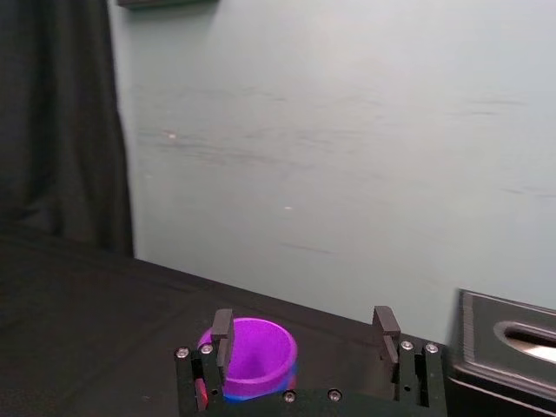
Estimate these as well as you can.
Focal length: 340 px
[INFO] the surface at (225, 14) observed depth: 28.1 in
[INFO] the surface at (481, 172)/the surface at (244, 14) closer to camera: the surface at (481, 172)
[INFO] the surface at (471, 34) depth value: 21.7 in
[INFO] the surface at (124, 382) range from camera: 12.9 in
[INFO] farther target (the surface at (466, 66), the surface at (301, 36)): the surface at (301, 36)
